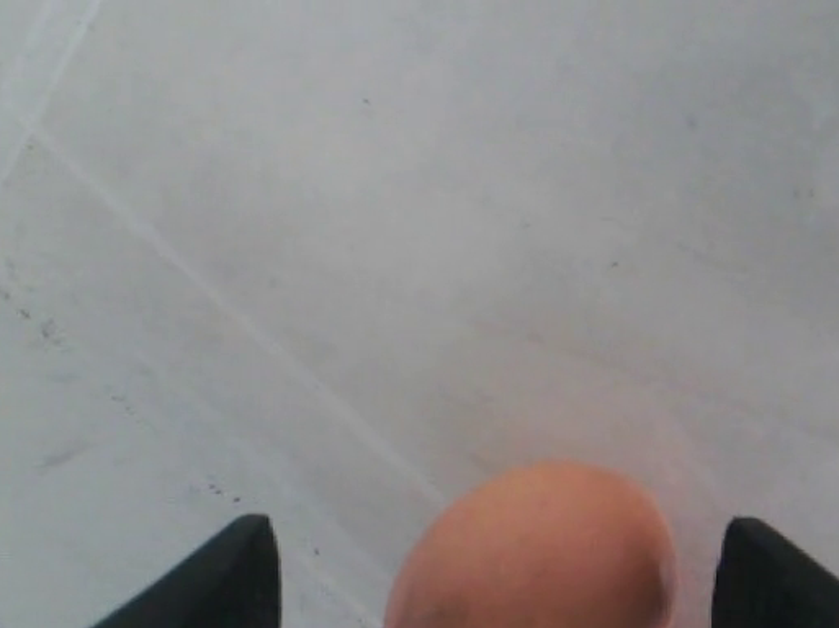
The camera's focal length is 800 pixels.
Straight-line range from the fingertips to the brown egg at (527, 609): 0.006 m.
